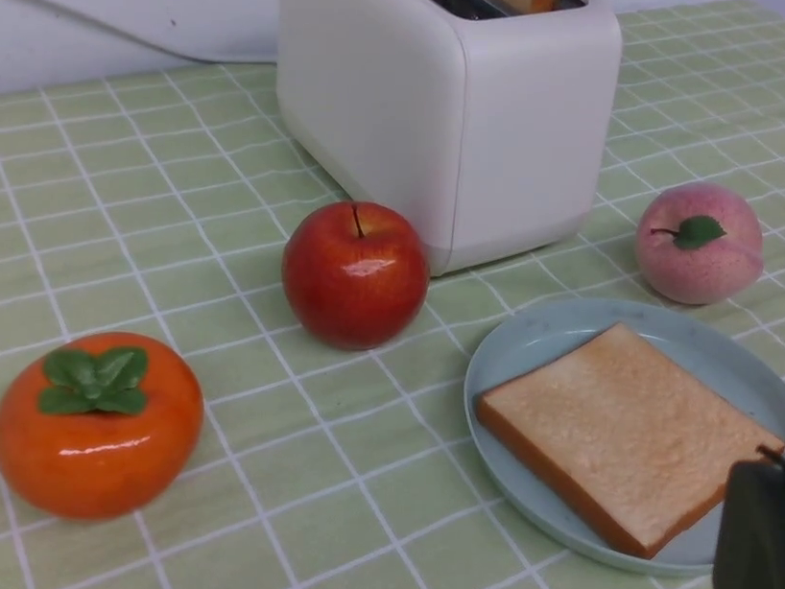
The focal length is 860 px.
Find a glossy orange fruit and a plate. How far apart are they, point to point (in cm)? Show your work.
Glossy orange fruit: at (98, 423), depth ~ 34.9 cm
Plate: at (550, 327), depth ~ 50.8 cm
Difference in the image plane ~ 20.4 cm
Depth difference = 50.8 - 34.9 = 15.9 cm
Total distance = sqrt(difference in the image plane**2 + depth difference**2) = sqrt(20.4**2 + 15.9**2) = 25.9 cm
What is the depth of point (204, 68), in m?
0.74
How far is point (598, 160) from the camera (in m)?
0.54
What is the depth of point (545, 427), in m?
0.42
